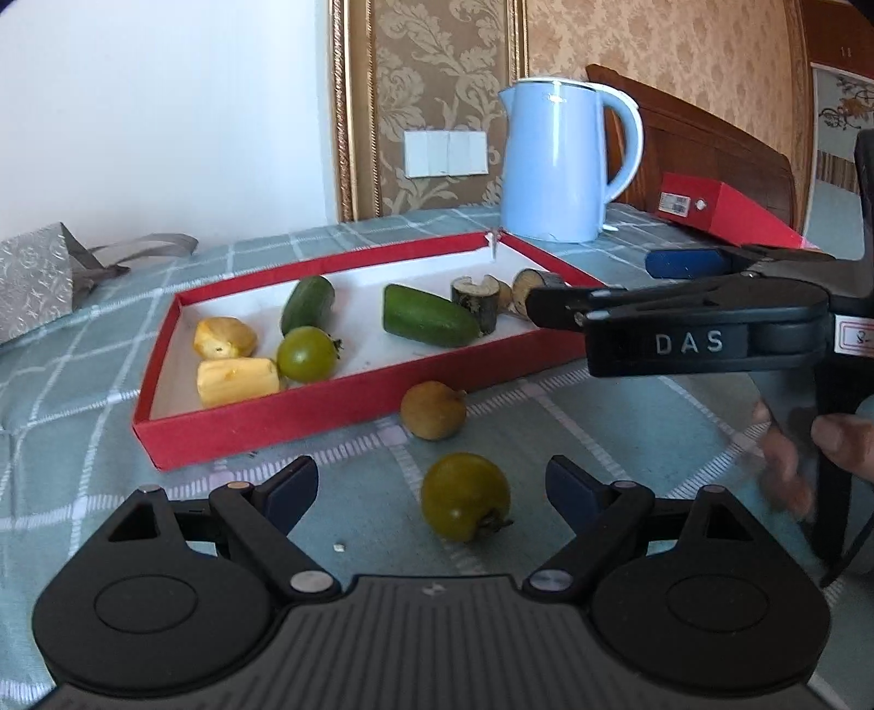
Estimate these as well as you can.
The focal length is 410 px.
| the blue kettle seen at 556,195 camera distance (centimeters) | 49.9 |
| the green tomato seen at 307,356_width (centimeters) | 3.5 |
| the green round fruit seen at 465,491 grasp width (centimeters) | 3.4 |
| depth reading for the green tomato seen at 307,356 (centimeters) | 22.4 |
